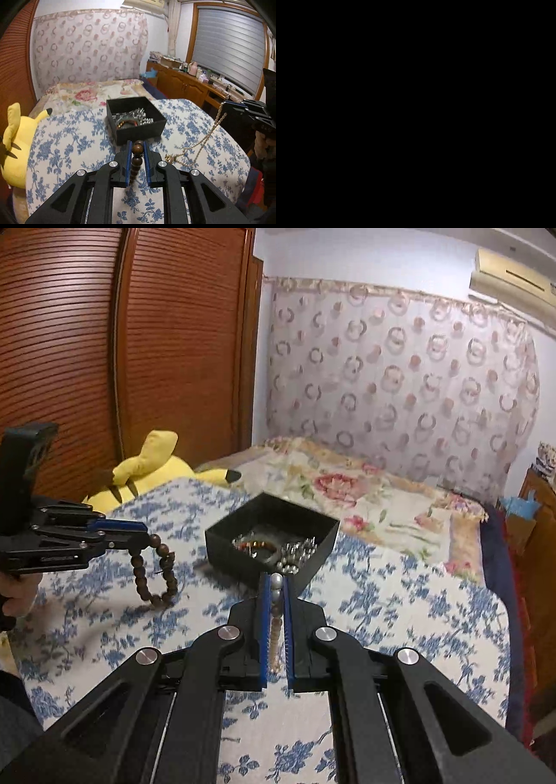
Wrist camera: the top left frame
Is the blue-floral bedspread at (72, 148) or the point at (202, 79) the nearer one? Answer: blue-floral bedspread at (72, 148)
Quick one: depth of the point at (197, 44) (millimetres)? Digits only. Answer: 1405
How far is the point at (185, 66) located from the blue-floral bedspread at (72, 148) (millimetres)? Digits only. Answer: 2067
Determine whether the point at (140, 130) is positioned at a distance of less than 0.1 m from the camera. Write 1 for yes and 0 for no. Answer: 0
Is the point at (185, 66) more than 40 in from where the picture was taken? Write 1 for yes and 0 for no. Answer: 1
